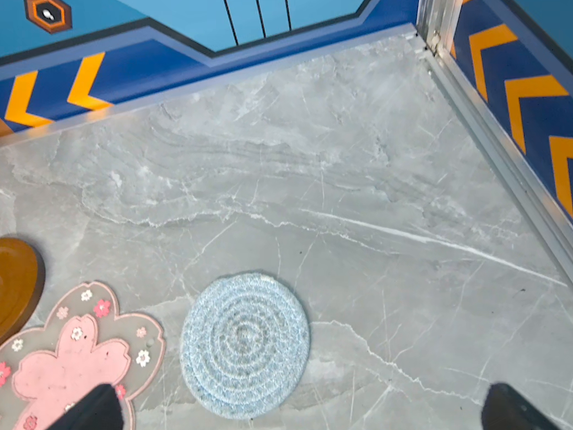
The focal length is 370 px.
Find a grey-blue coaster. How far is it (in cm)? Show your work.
Position in the image: (244, 344)
Opposite edges: (180, 345), (311, 345)
Size in the image = 311 − 180 = 131 px
True size ≈ 10.8 cm
Depth = focal length × true size / size in the image = 370 × 10.8 / 131 = 30.5 cm
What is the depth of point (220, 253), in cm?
35.0
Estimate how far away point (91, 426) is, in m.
0.083
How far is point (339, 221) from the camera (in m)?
0.353
